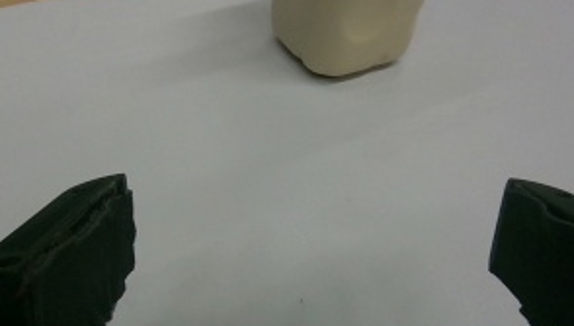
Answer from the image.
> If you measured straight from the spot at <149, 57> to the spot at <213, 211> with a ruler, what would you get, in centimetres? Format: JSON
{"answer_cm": 14.3}
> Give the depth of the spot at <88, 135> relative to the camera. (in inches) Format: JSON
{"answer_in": 9.1}
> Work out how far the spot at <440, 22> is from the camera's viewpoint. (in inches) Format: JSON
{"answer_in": 13.7}
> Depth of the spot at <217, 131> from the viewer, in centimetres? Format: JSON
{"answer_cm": 24.2}
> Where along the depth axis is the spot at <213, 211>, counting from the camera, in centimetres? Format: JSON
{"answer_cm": 20.3}
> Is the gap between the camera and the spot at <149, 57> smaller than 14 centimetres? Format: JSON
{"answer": false}
